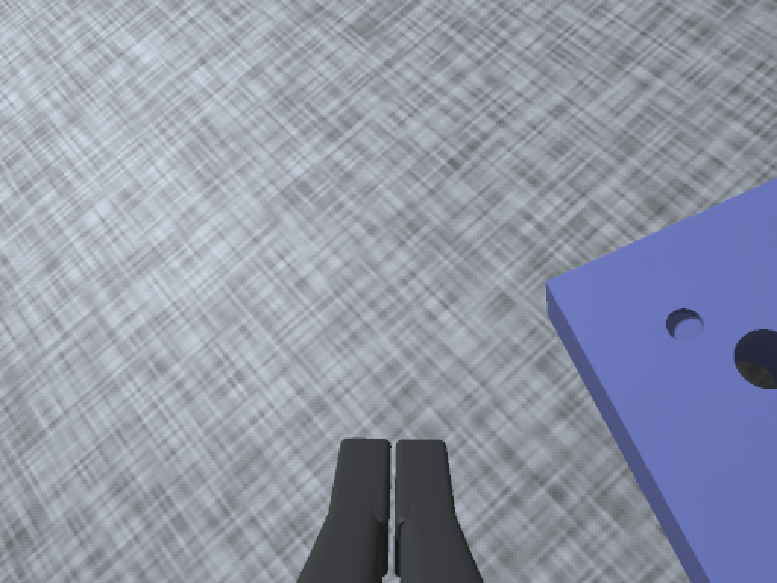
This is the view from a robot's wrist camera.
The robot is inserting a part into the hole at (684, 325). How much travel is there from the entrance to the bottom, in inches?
0.2 inches
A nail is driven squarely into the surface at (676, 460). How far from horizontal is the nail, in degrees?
90°
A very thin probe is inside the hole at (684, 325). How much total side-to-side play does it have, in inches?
0.5 inches
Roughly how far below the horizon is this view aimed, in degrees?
63°
